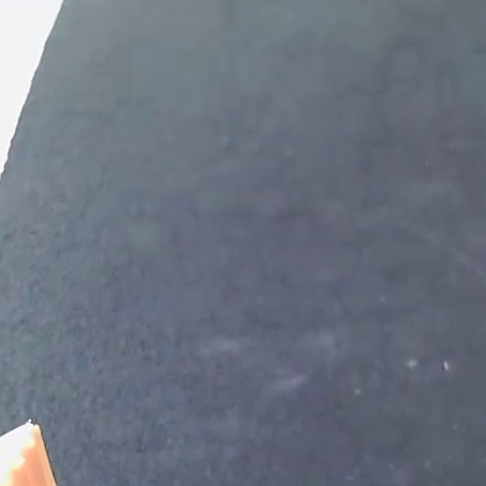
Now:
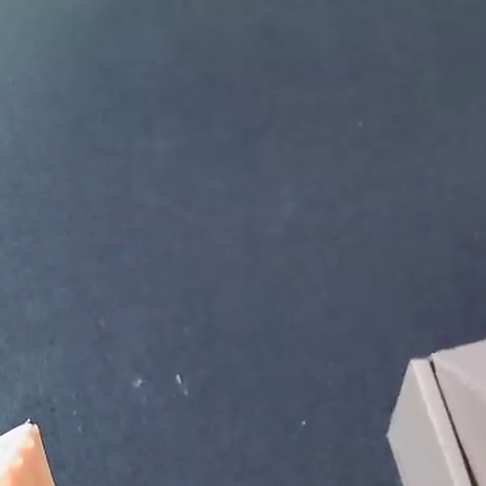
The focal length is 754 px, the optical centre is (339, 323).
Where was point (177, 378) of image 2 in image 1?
[444, 364]
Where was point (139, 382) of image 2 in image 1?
[412, 363]
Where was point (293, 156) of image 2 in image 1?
out of view
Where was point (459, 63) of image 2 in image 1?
out of view
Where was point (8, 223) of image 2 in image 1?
[296, 221]
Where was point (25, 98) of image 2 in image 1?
[306, 121]
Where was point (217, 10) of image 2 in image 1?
[472, 82]
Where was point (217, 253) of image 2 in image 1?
[479, 275]
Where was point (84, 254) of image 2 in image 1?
[367, 258]
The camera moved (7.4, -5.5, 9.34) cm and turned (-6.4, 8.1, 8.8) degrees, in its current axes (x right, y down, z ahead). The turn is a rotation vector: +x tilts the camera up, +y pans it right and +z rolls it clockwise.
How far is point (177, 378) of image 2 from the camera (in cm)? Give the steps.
Same point in image 1: (444, 364)
Lens distortion: small
With the camera's turn undone = (444, 364) rotated by (6.4, -8.1, -8.8) degrees = (336, 272)
Parallax in x = 336 - 177 = 159 px
Pixels from centre = 336 - 339 = -3 px
Depth = (focal length · move right - pixels from centre · move ahead) / parallax = (754 · 7.4 - (-3) · 9.34) / 159 = (5579.6 - (-28.02)) / 159 = 5607.62 / 159 = 35.3 cm
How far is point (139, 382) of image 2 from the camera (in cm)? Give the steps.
Same point in image 1: (412, 363)
Lens distortion: too large to triangulate
Depth ≈ 34.3 cm
